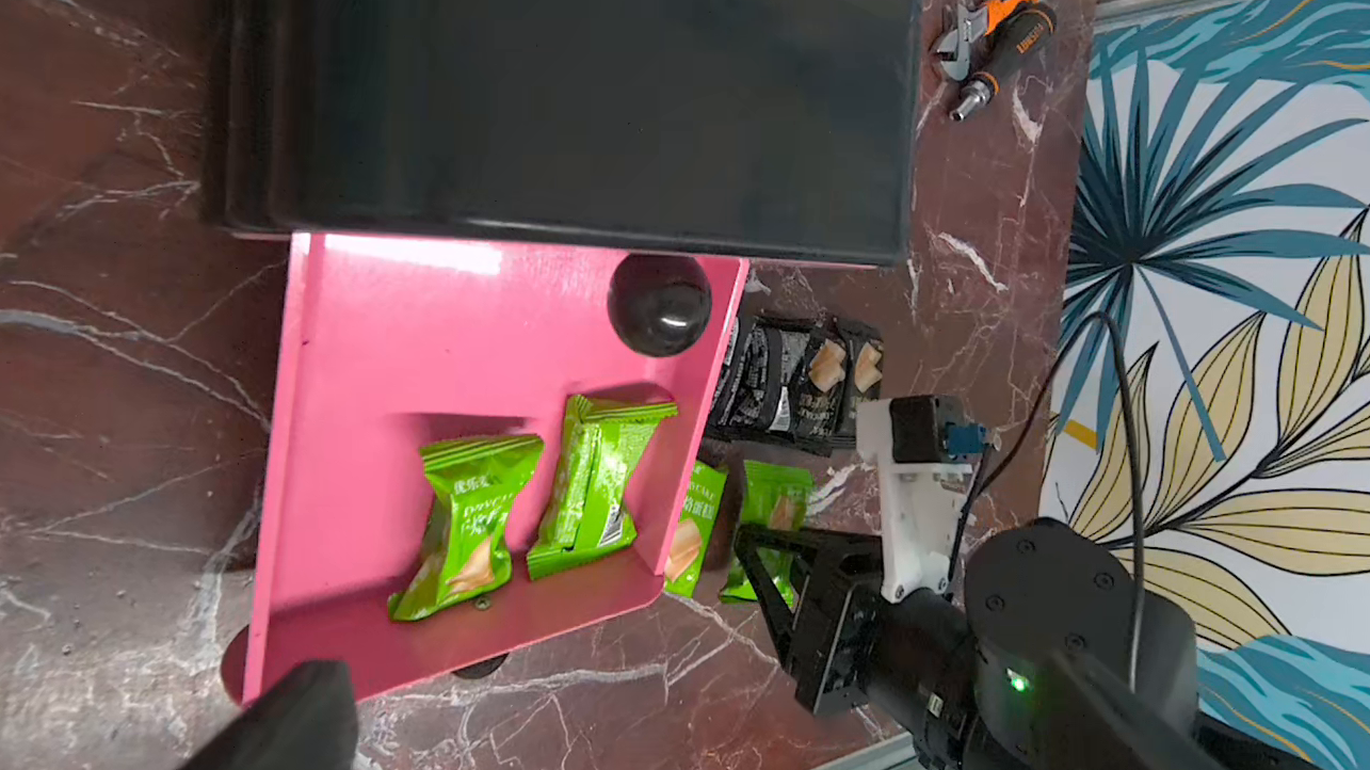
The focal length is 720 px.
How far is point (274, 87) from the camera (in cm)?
15.8
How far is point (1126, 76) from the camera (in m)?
0.803
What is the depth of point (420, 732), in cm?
32.5
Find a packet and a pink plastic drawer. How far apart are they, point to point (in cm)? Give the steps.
Packet: pixel (476, 471), depth ≈ 26.6 cm
Pink plastic drawer: pixel (440, 338), depth ≈ 26.2 cm
Offset across the image ≈ 4.8 cm
Depth offset = 26.6 - 26.2 = 0.4 cm
Distance = sqrt(offset across the image^2 + depth offset^2) = sqrt(4.8^2 + 0.4^2) = 4.8 cm
